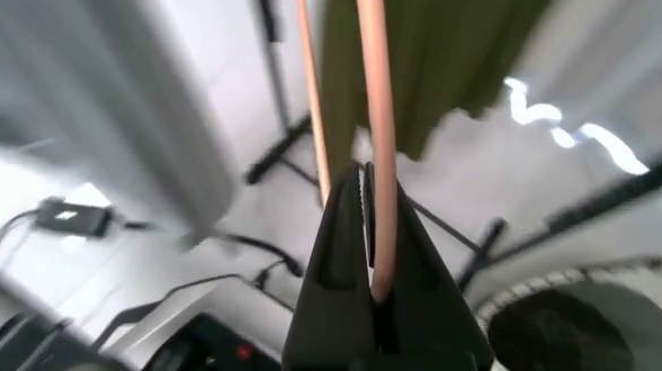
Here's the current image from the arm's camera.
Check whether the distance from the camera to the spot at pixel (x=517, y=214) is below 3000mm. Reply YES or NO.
YES
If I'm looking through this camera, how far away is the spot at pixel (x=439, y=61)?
550mm
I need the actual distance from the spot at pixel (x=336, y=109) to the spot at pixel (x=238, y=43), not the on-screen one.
1096mm
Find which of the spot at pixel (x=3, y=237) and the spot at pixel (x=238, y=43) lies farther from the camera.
the spot at pixel (x=238, y=43)
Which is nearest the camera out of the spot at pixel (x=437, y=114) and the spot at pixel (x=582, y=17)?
the spot at pixel (x=437, y=114)
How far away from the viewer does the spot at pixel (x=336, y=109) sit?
536mm
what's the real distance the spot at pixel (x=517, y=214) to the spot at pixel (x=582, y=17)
599mm
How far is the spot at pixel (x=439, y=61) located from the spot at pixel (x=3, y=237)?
1312mm
